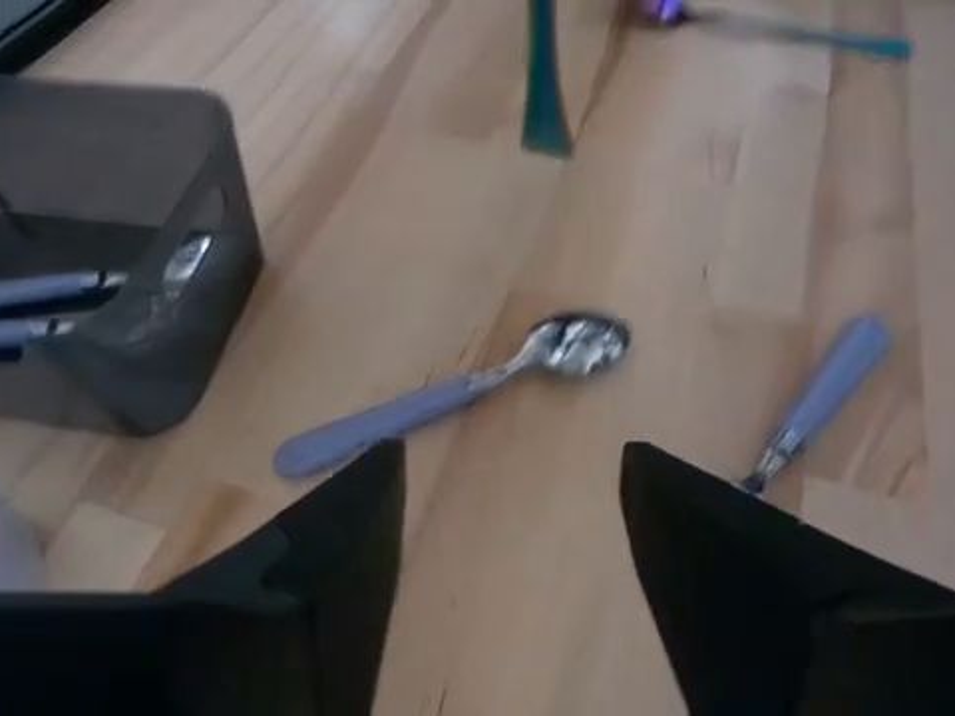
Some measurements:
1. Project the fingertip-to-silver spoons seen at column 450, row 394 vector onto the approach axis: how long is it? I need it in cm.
16.0 centimeters
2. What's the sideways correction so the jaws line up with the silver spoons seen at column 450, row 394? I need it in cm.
1.7 centimeters left
